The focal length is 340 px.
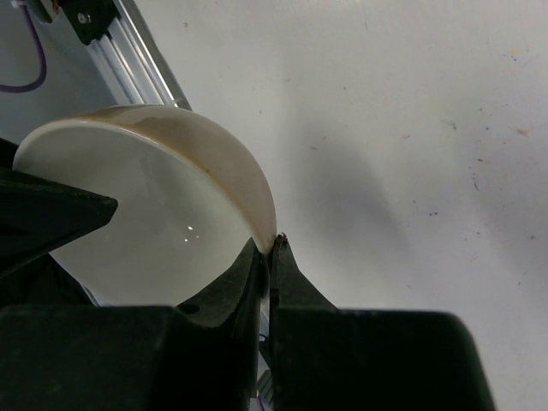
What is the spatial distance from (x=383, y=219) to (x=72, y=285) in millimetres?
822

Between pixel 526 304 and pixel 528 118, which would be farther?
pixel 526 304

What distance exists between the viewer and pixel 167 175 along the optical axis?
18.1cm

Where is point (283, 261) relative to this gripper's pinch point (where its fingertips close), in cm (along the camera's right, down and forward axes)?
(0.6, 0.0, -3.9)

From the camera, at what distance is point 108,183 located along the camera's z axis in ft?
0.562

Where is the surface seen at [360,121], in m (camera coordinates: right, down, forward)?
(0.060, -0.062, 0.254)

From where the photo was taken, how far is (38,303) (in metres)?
0.835

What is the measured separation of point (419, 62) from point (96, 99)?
15.27 inches

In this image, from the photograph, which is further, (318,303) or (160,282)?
(160,282)

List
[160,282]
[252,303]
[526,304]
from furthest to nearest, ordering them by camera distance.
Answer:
[526,304] > [160,282] > [252,303]

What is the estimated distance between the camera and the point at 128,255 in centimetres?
18.6

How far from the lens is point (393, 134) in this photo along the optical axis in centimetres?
24.4

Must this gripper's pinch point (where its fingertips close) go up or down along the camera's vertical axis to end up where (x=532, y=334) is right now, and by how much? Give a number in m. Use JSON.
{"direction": "down", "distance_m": 0.080}

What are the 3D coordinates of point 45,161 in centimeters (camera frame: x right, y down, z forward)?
(-9.9, -1.8, 14.0)

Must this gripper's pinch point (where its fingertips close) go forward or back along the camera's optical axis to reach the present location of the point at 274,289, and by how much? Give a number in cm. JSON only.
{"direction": "back", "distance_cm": 6.1}

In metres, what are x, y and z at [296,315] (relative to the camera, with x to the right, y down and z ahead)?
(0.002, 0.011, 0.034)

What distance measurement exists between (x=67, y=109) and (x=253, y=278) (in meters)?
0.500

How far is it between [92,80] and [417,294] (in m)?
0.436

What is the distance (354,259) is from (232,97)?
0.612ft

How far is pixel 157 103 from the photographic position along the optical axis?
0.363 metres

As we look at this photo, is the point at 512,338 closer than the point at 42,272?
Yes

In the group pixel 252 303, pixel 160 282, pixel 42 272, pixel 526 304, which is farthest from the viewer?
pixel 42 272

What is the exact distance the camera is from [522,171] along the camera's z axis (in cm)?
21.1

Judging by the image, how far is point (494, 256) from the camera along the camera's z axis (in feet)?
0.795

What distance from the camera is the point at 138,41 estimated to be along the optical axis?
1.112ft

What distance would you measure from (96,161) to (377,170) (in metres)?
0.194

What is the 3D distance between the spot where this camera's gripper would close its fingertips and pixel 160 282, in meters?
0.078
